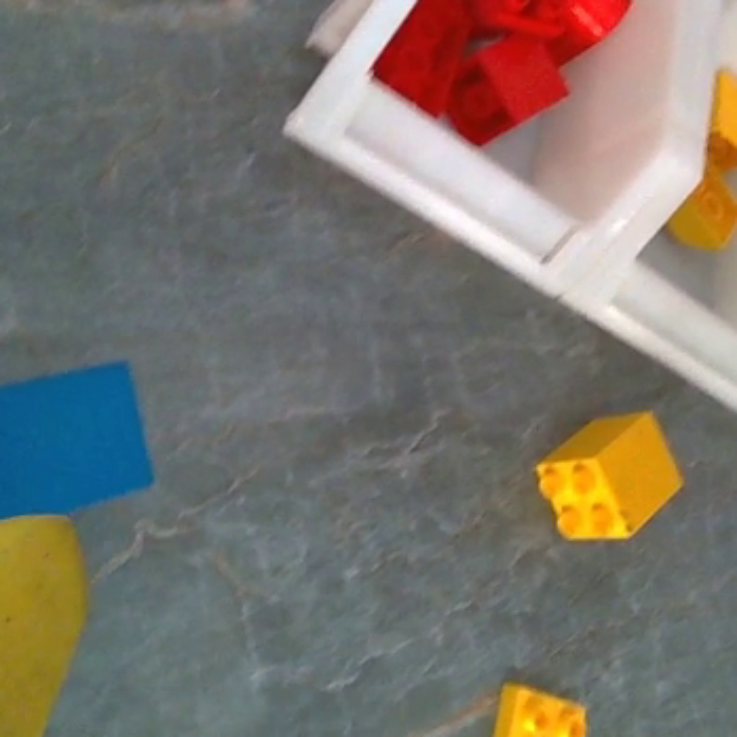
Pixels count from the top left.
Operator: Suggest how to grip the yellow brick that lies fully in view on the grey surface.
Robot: Pinch it by two opposite flat sides.
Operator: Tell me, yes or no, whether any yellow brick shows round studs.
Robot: Yes, round studs are visible on yellow bricks.
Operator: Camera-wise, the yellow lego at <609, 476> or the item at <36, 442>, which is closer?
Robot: The item at <36, 442>
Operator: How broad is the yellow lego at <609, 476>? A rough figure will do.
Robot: Approximately 0.05 meters
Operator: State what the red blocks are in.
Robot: The red blocks are in a compartment of the white container.
